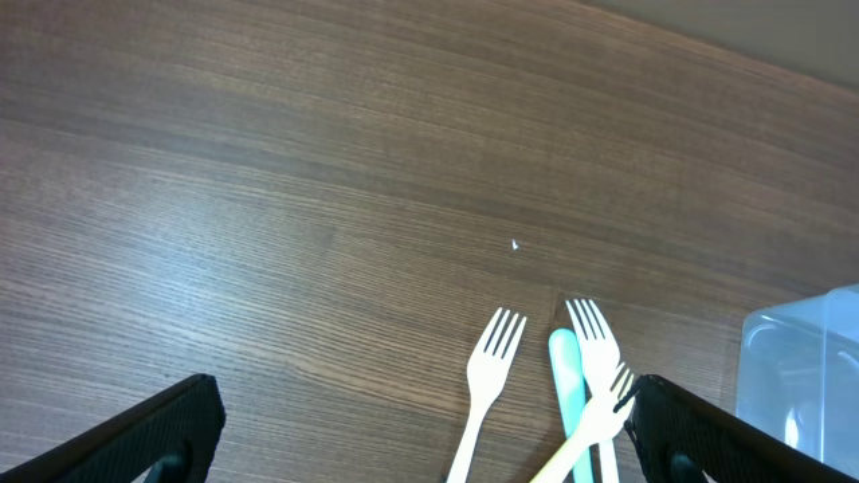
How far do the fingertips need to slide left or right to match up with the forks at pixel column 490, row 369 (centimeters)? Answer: Right by 4.0 cm
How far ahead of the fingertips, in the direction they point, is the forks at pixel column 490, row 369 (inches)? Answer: 5.9 in
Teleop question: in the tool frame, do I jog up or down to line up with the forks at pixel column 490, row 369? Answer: Down
